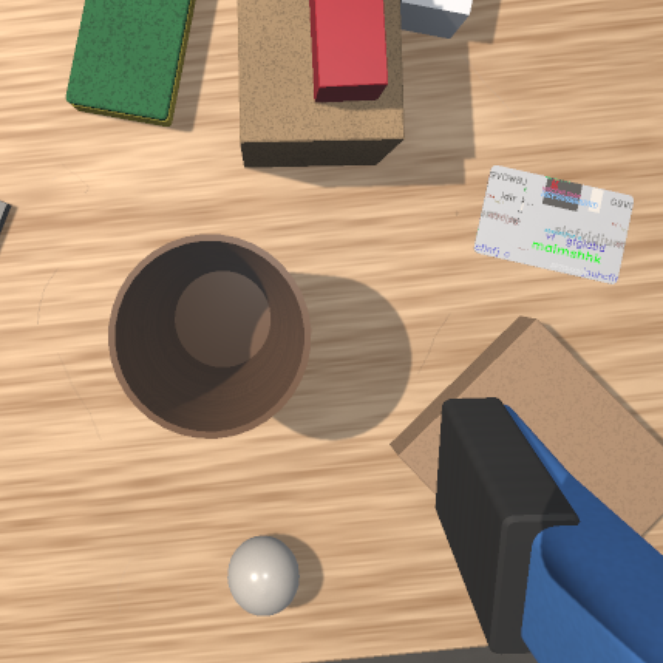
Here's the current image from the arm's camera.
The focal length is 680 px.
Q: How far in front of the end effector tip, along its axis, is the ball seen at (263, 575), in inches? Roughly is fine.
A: 8in or so.
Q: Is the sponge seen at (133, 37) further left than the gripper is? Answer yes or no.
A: yes
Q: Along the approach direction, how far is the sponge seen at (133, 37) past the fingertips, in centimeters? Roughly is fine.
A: The sponge seen at (133, 37) is 32cm ahead.
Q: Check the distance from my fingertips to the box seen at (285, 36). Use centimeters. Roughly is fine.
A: Around 26cm, I'd say.
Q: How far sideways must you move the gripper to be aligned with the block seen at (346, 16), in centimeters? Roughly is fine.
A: Close to 5cm right.
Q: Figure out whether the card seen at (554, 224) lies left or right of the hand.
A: The answer is right.
